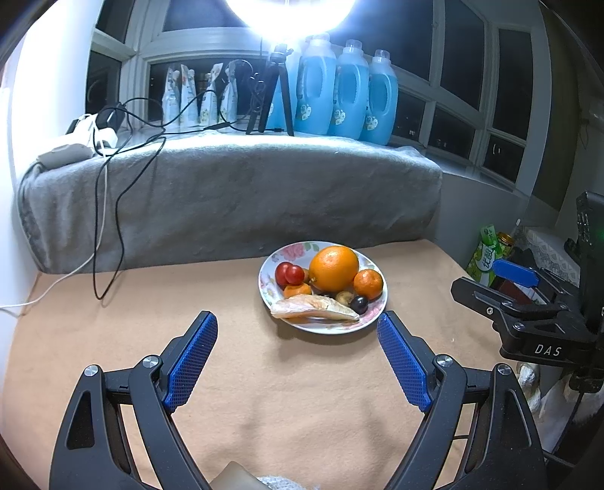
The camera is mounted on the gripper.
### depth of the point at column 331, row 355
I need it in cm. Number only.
25.1

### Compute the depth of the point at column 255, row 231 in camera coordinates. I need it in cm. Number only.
36.3

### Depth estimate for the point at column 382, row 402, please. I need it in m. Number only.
0.196

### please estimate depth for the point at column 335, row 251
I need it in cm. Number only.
31.5

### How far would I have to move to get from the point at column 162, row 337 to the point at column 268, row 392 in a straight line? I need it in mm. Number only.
145

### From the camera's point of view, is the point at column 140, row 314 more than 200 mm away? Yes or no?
Yes.

